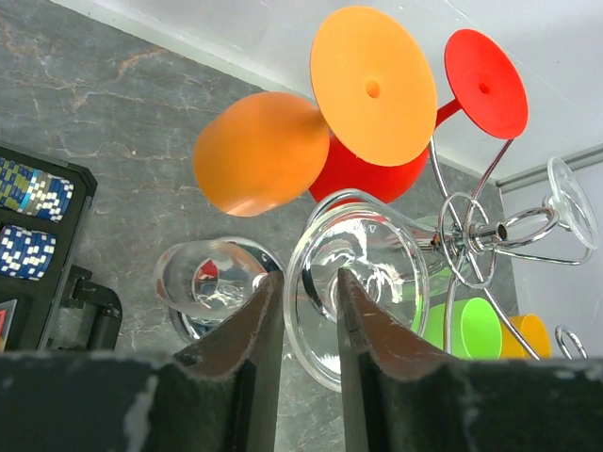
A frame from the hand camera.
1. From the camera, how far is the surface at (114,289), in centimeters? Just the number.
41.6
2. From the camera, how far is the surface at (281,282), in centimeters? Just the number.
12.7
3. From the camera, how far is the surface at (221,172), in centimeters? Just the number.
28.3
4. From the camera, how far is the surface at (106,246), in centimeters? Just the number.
42.2
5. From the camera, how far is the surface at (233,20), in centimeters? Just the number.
51.9
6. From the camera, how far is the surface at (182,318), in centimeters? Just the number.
43.5
